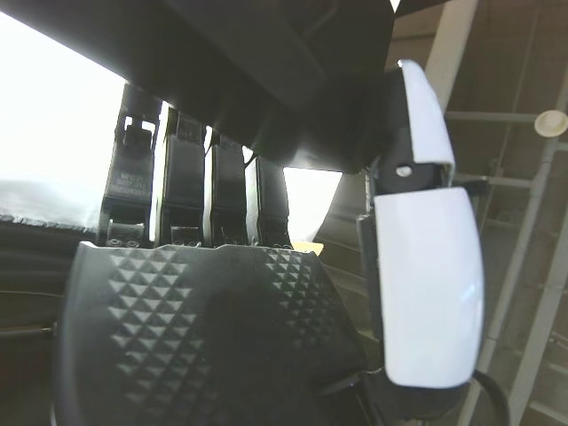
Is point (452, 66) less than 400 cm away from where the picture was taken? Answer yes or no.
yes
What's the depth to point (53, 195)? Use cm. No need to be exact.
It's roughly 35 cm from the lens.
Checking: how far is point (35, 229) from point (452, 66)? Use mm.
Approximately 2375 mm.
